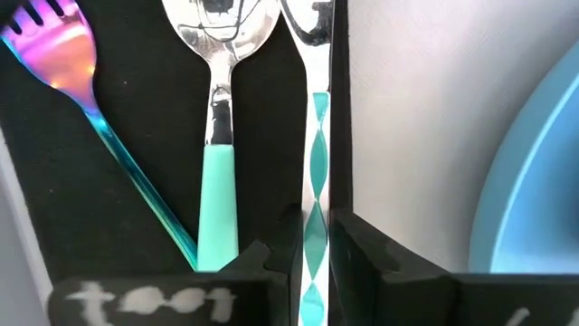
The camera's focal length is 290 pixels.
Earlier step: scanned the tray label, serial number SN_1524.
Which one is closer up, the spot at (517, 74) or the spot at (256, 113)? The spot at (256, 113)
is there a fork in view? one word Yes
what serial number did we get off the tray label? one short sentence The tray label's serial number was SN_1524.
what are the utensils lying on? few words a black surface
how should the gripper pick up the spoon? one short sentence Grip it by the handle and keep the jaws off the shiny bowl.
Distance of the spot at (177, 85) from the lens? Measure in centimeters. 10.3 cm
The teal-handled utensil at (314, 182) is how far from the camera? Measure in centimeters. 11.5 cm
